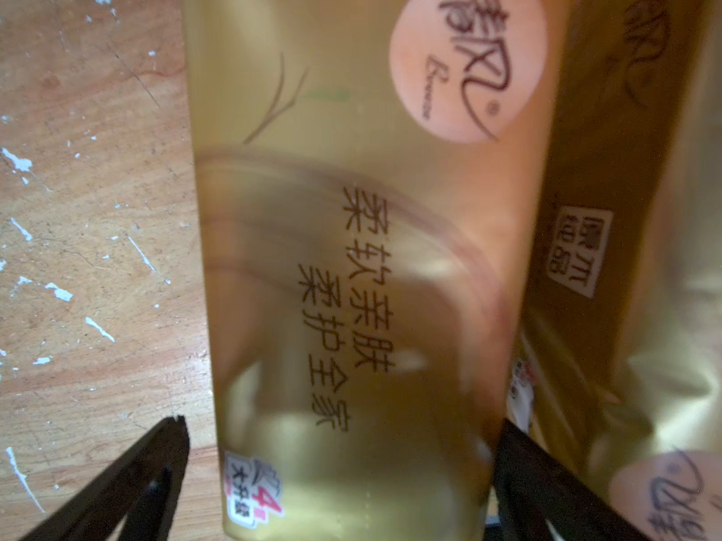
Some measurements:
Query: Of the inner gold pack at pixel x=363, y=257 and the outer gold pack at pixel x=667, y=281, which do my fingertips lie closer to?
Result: The inner gold pack
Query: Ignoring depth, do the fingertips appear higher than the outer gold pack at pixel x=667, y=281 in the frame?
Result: No
